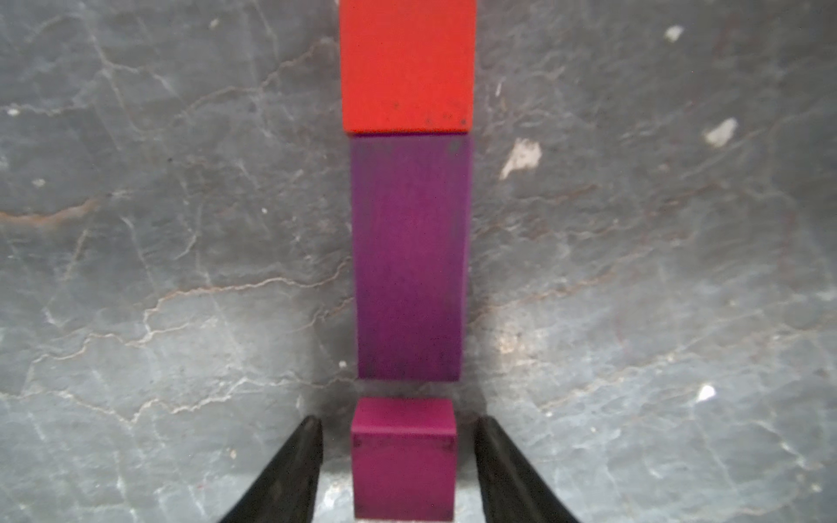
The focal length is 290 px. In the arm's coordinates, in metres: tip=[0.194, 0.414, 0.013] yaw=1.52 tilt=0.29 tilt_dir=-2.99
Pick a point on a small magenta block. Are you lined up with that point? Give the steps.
Small magenta block: pixel (403, 457)
Going straight down, the gripper lands at: (407, 429)
Error right in the picture ≈ 0.000 m
Error up in the picture ≈ 0.003 m
Picture right, in the arm's axes = (cos(yaw), sin(yaw)) = (cos(1.52), sin(1.52)) = (0.051, 0.999)
Picture up, in the arm's axes = (-sin(yaw), cos(yaw)) = (-0.999, 0.051)
Move = error right · picture right + error up · picture up = 0.000 · (0.051, 0.999) + 0.003 · (-0.999, 0.051) = (-0.003, 0.000) m
Goal = tip + move = (0.194, 0.414) + (-0.003, 0.000) = (0.191, 0.414) m
Distance to move = √((-0.003)² + 0.000²) = 0.003 m
Lined up (within 0.02 m)? 0.003 < 0.02, so yes
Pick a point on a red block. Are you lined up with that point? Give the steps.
Red block: pixel (407, 62)
Going straight down, the gripper lands at: (407, 429)
Error right in the picture ≈ 0.000 m
Error up in the picture ≈ 0.094 m
Picture right, in the arm's axes = (cos(yaw), sin(yaw)) = (cos(1.52), sin(1.52)) = (0.051, 0.999)
Picture up, in the arm's axes = (-sin(yaw), cos(yaw)) = (-0.999, 0.051)
Move = error right · picture right + error up · picture up = 0.000 · (0.051, 0.999) + 0.094 · (-0.999, 0.051) = (-0.094, 0.005) m
Goal = tip + move = (0.194, 0.414) + (-0.094, 0.005) = (0.100, 0.419) m
Distance to move = √((-0.094)² + 0.005²) = 0.094 m
Lined up (within 0.02 m)? 0.094 ≥ 0.02, so no
